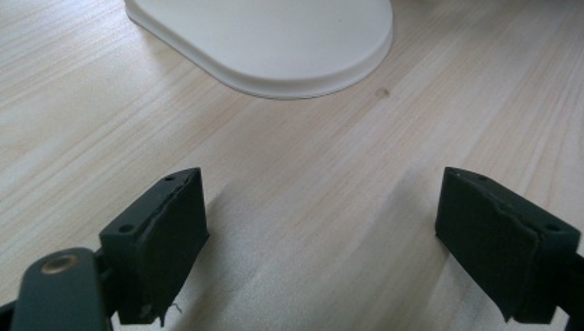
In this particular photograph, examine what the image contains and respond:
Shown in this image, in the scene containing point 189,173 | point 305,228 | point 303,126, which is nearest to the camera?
point 189,173

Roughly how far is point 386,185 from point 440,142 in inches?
1.26

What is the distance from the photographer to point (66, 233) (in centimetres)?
10.6

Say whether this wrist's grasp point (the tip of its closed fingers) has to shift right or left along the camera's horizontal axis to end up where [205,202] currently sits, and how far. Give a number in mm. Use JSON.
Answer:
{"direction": "left", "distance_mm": 42}

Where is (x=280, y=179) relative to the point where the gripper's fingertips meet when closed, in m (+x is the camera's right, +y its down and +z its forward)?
(-0.014, -0.002, 0.002)

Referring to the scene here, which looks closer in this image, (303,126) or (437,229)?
(437,229)

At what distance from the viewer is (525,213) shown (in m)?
0.063

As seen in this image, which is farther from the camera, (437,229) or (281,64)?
(281,64)

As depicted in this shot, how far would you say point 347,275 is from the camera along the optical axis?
100mm

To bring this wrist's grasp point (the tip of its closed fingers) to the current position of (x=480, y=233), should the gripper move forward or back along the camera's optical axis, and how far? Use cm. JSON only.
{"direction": "back", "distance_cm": 4.1}

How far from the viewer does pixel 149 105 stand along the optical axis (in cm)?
13.2

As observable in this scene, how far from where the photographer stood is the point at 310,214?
10.9 cm

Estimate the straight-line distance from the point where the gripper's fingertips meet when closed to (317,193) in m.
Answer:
0.003

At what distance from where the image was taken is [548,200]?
0.367ft

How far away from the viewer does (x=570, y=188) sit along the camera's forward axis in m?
0.114

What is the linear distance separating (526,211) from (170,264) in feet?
0.260

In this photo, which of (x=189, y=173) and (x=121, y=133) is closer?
(x=189, y=173)

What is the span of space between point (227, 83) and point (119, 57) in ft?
0.193

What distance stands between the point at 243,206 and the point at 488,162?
9.9 centimetres

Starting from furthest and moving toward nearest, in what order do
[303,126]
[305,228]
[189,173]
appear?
1. [303,126]
2. [305,228]
3. [189,173]

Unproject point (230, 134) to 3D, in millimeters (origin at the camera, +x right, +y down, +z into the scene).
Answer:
(-26, -13, 125)

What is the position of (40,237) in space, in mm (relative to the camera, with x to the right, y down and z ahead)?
(-89, 25, 105)

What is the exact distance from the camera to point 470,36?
6.07 inches

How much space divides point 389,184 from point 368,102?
0.040 metres

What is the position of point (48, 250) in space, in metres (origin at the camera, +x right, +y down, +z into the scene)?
(-0.084, 0.029, 0.103)

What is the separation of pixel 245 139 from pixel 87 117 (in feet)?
0.232

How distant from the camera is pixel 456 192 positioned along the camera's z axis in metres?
0.081
